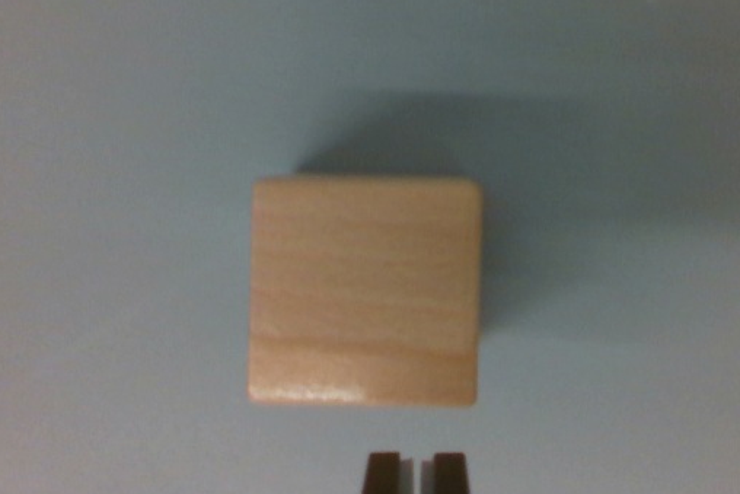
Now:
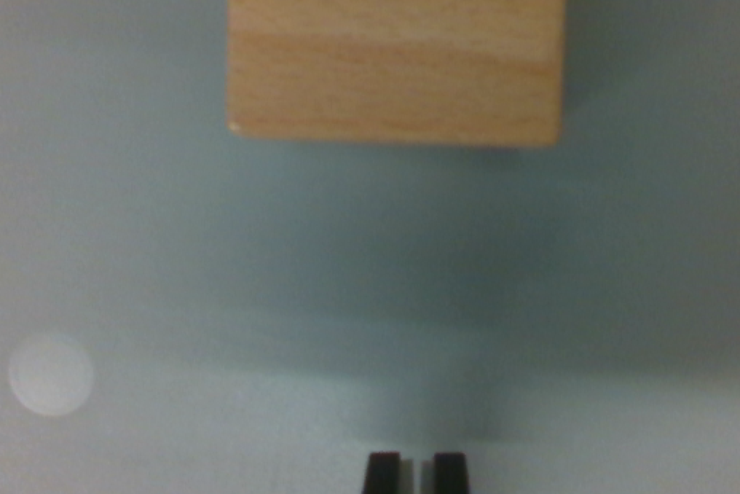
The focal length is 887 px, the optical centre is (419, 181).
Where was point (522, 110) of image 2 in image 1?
[449, 385]
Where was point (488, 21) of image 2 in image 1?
[425, 326]
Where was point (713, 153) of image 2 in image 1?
[601, 363]
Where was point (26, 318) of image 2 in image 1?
[91, 489]
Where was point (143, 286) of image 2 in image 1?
[179, 464]
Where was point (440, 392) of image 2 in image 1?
out of view
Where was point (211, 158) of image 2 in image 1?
[230, 368]
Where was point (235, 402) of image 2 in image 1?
out of view
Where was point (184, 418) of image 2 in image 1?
out of view
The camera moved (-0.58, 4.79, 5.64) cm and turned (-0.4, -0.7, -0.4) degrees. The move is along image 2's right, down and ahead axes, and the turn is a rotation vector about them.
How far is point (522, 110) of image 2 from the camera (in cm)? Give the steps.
Match in image 1: (449, 385)
Lens distortion: small
With the camera's turn undone = (449, 385) rotated by (0.4, 0.7, 0.4) degrees = (458, 379)
Disparity in y = 379 - 110 = 269 px
Pixels from centre = 379 - 181 = 198 px
Depth = (focal length * move down - pixels from centre * move ahead) / disparity = (887 * 4.79 - 198 * 5.64) / 269 = (4248.73 - 1116.72) / 269 = 3132.01 / 269 = 11.6 cm
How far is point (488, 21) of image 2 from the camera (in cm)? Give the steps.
Match in image 1: (425, 326)
Lens distortion: small
With the camera's turn undone = (425, 326) rotated by (0.4, 0.7, 0.4) degrees = (435, 320)
Disparity in y = 320 - 21 = 299 px
Pixels from centre = 320 - 181 = 139 px
Depth = (focal length * move down - pixels from centre * move ahead) / disparity = (887 * 4.79 - 139 * 5.64) / 299 = (4248.73 - 783.96) / 299 = 3464.77 / 299 = 11.6 cm
